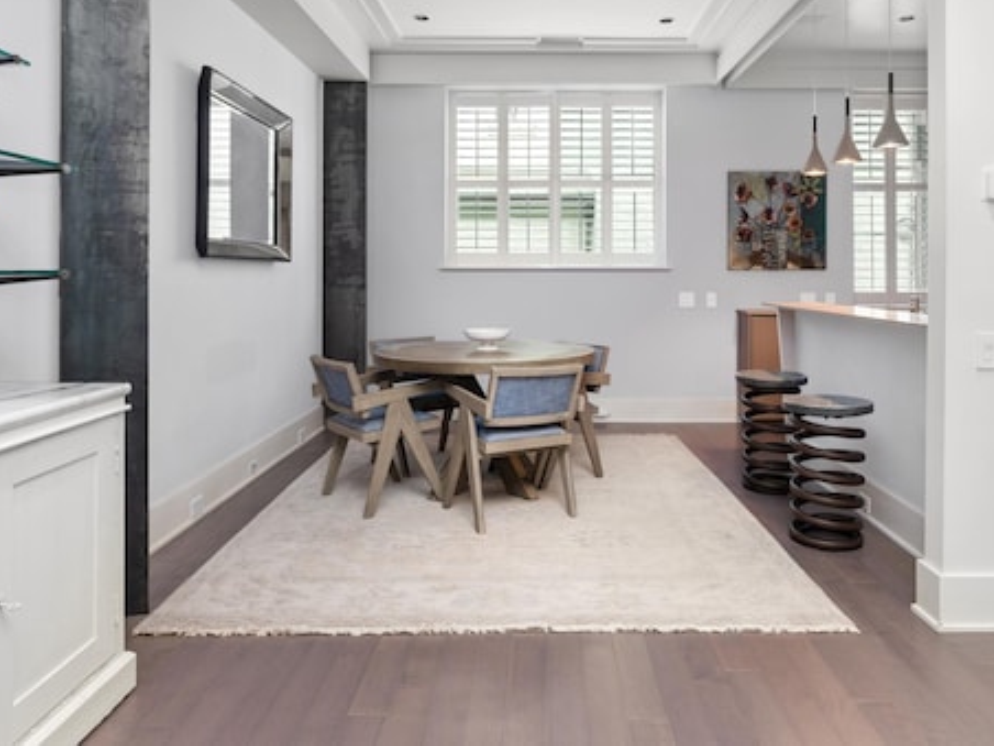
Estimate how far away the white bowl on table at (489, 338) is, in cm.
446.5
